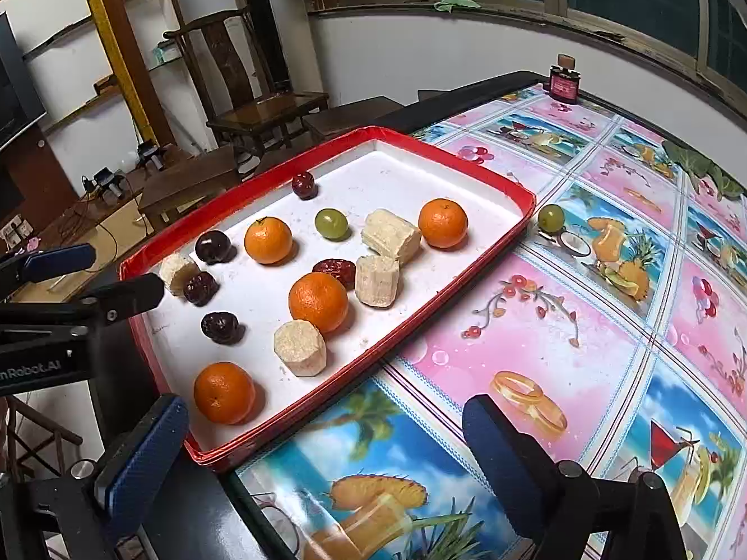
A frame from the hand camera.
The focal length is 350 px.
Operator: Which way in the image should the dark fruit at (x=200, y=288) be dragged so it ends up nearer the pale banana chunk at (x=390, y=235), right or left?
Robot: Right.
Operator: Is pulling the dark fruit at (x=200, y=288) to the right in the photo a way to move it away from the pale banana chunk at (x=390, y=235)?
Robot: No.
